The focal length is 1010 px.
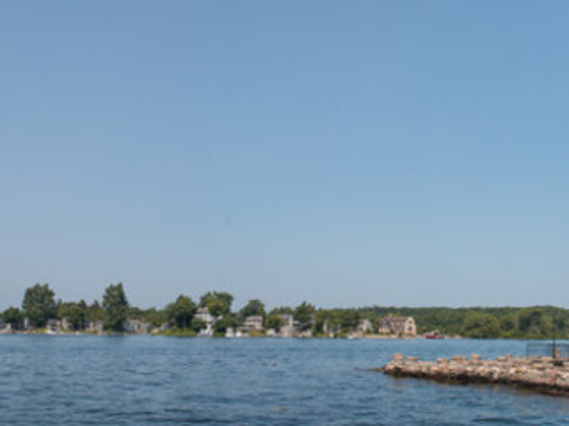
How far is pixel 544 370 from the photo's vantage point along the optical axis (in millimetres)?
46958

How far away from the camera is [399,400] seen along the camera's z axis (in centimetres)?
4098

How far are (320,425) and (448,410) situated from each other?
5942 mm

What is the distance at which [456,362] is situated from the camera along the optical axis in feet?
174

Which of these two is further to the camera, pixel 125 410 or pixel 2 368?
pixel 2 368

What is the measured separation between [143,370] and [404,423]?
39160mm

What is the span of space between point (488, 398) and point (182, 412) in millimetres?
12027

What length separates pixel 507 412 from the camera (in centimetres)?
3483

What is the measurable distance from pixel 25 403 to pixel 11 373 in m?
23.8

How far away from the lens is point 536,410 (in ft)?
114

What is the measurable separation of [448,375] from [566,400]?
1394 centimetres

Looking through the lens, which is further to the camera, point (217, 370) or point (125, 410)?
point (217, 370)

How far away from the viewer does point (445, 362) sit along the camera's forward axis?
53.8 m

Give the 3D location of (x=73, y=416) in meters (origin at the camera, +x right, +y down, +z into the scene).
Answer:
(-7.37, 7.10, 34.54)

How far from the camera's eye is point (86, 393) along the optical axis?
45.7 m

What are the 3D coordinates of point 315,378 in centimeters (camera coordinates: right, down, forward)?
(158, 949, 5857)

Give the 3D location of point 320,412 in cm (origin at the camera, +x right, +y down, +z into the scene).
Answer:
(117, 710, 3643)

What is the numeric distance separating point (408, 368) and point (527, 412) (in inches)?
887

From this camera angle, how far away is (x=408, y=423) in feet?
107

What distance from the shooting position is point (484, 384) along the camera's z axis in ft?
158
